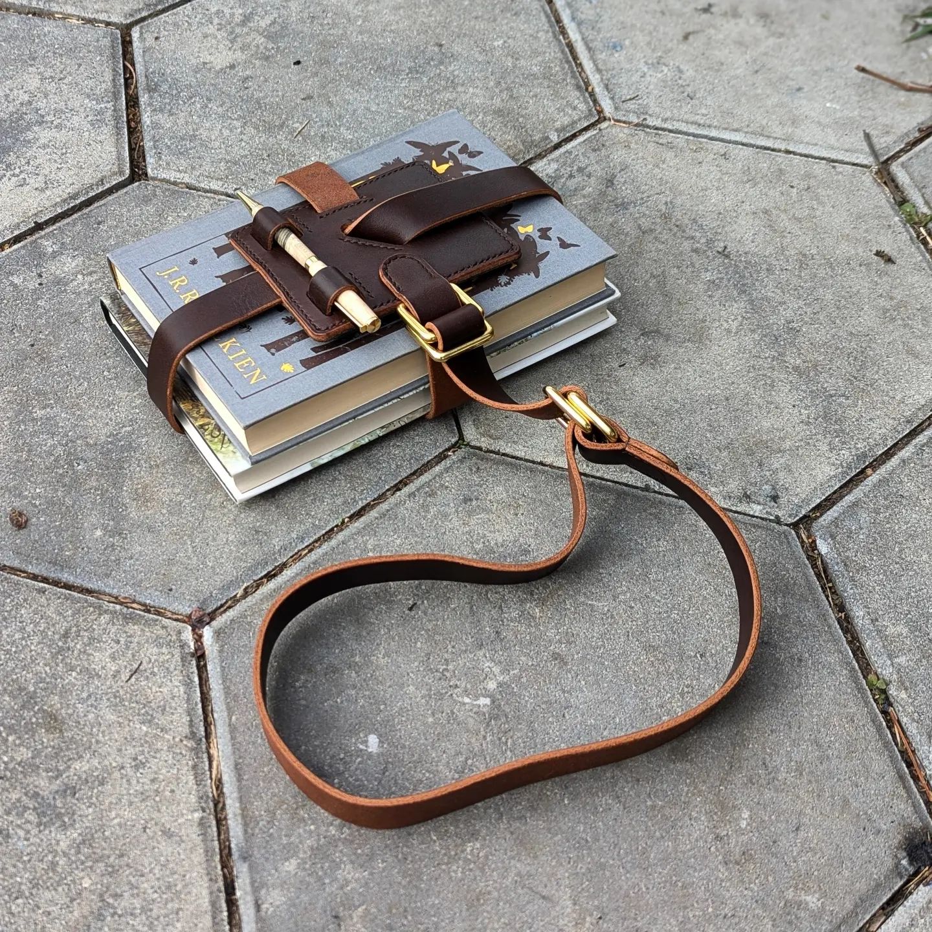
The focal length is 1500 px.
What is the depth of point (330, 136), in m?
0.872
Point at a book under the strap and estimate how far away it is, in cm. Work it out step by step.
Position in the image: (354, 369)
Edge pixels: (138, 362), (608, 246)
Apparent size = sqrt((608 - 138)^2 + (362 - 246)^2) = 484 px
True size ≈ 22.5 cm
Depth = focal length * true size / apparent size = 1500 * 22.5 / 484 = 69.7 cm
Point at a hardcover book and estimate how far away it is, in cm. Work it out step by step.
Position in the image: (351, 429)
Edge pixels: (182, 425), (611, 324)
Apparent size = sqrt((611 - 182)^2 + (425 - 324)^2) = 441 px
True size ≈ 20.5 cm
Depth = focal length * true size / apparent size = 1500 * 20.5 / 441 = 69.7 cm
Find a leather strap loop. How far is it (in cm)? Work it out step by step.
Position in the image: (485, 571)
Edge pixels: (313, 800), (658, 455)
Apparent size = sqrt((658 - 313)^2 + (800 - 455)^2) = 488 px
True size ≈ 20.7 cm
Depth = focal length * true size / apparent size = 1500 * 20.7 / 488 = 63.6 cm
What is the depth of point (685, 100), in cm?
90.2
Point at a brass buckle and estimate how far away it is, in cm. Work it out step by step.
Position in the image: (432, 336)
Edge pixels: (408, 330), (494, 331)
Apparent size = sqrt((494 - 408)^2 + (331 - 330)^2) = 86 px
True size ≈ 3.8 cm
Depth = focal length * true size / apparent size = 1500 * 3.8 / 86 = 66.3 cm
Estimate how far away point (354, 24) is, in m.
0.946
